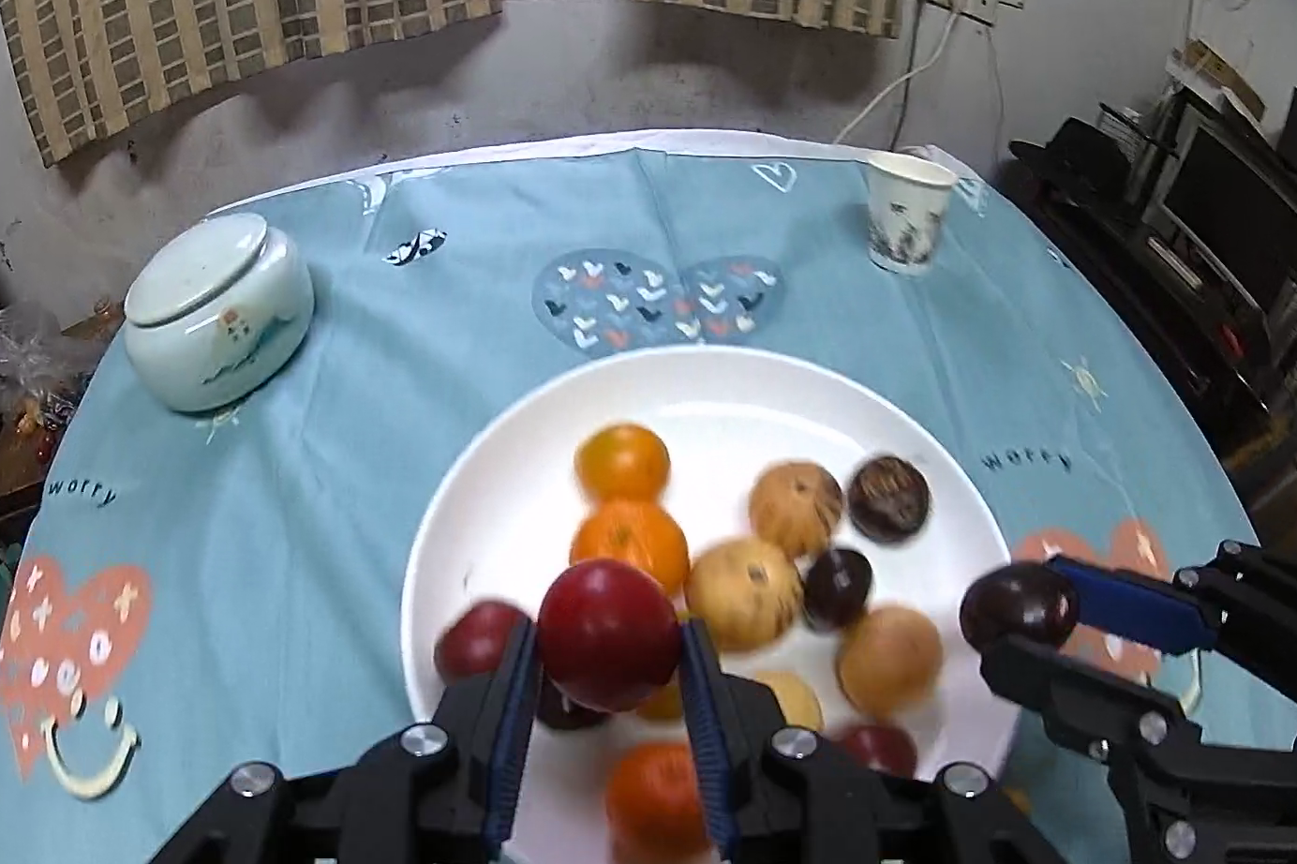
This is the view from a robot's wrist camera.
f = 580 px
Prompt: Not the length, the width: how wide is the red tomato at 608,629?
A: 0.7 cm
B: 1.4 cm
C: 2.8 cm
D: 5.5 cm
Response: C

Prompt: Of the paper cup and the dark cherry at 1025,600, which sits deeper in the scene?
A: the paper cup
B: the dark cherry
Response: A

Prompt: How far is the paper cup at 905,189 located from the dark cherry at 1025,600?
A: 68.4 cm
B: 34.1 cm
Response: B

